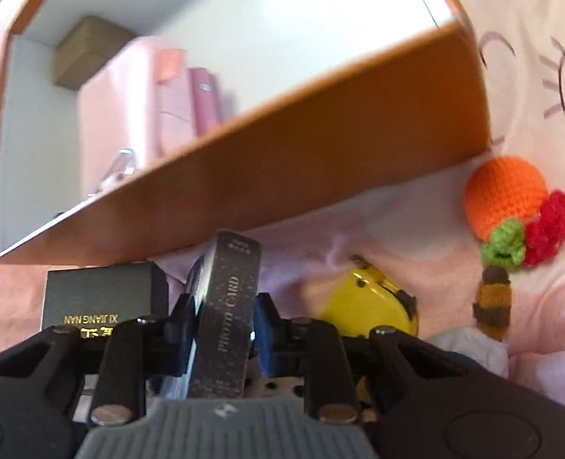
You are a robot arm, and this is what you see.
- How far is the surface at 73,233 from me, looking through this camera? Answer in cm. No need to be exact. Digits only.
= 17
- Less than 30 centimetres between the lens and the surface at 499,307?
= Yes.
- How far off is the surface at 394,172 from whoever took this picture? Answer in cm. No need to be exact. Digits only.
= 16
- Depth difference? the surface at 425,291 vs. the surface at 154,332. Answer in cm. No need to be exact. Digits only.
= 9
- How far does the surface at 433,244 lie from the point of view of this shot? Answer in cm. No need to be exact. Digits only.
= 18
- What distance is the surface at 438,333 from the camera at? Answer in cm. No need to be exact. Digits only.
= 17
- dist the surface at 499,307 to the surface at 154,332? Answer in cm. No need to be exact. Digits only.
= 13
